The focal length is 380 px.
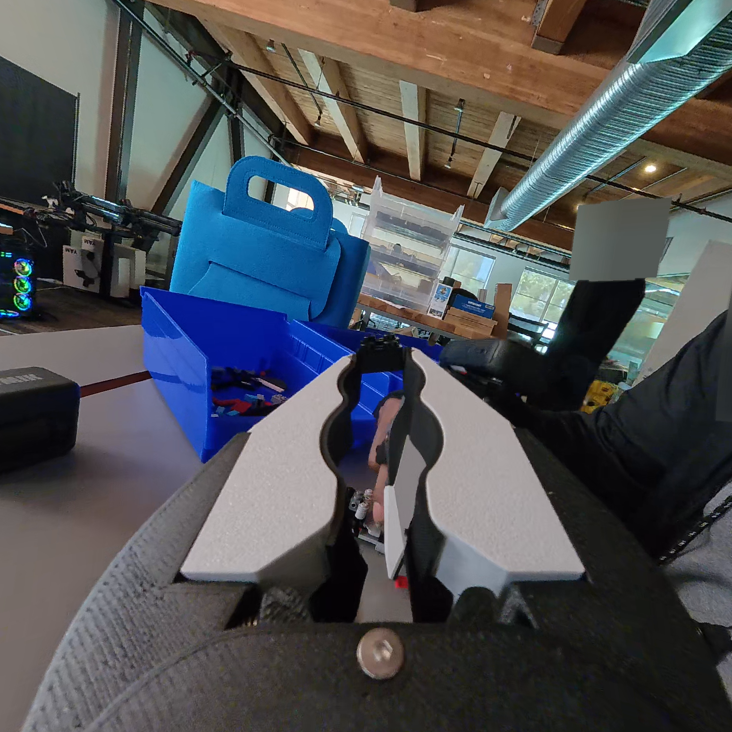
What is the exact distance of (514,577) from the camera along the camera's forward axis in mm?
59

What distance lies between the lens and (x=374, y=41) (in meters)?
3.494

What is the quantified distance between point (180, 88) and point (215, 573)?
676.1 centimetres

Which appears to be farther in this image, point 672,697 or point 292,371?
point 292,371

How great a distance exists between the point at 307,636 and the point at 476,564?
0.099 feet

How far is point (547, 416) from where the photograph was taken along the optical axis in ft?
1.348

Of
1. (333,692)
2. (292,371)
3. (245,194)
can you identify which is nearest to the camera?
(333,692)

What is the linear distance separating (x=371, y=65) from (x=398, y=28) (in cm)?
35.8

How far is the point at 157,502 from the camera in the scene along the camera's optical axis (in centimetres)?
28.3

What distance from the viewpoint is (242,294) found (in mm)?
687

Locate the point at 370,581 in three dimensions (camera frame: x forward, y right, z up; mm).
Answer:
(263, 4, -158)

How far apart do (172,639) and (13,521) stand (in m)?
0.264

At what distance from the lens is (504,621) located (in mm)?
59

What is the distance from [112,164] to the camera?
4.537 metres

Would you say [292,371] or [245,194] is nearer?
[292,371]

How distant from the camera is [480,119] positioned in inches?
204.03

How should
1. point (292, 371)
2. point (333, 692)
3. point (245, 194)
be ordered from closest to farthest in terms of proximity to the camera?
point (333, 692), point (292, 371), point (245, 194)

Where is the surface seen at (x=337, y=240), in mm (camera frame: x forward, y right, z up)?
(665, -44, 207)

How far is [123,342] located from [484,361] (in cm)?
56.9

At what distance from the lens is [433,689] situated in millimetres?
43

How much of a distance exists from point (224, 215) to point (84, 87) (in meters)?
4.928

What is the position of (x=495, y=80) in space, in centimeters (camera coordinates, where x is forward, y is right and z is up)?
(339.3, 111.2, 238.3)

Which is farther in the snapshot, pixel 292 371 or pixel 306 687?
pixel 292 371
